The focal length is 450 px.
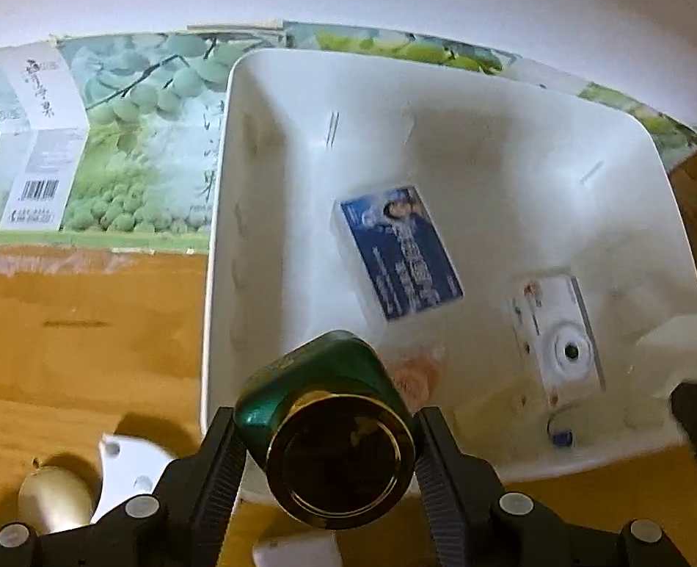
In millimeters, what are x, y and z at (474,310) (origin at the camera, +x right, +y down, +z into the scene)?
(86, 18, 300)

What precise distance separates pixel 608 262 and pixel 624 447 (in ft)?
0.58

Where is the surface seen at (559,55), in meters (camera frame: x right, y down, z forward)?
(0.143, -0.154, 0.252)

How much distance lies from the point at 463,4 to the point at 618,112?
156mm

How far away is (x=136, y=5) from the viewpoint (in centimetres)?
21.0

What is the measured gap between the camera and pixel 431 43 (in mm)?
254

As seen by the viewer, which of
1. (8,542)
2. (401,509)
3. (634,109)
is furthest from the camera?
(634,109)

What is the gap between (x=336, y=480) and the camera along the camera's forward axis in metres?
0.09

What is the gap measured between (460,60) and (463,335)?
0.601 feet

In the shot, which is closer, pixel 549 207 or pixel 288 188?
pixel 288 188

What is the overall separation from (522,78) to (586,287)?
6.59 inches

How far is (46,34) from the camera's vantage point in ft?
0.69

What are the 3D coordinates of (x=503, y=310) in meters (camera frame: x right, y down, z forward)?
(0.109, 0.018, 0.304)

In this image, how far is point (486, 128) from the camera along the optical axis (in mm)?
311

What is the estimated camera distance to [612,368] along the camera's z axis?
304mm

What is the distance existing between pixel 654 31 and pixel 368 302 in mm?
268

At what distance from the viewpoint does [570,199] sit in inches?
13.93

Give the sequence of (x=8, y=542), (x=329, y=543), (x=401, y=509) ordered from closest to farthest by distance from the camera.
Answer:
(x=8, y=542) → (x=329, y=543) → (x=401, y=509)

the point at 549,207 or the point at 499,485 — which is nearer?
the point at 499,485

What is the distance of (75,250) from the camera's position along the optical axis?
26.9cm

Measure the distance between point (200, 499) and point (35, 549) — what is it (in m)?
0.04

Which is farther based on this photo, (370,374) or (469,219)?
(469,219)

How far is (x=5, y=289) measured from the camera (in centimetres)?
25.0
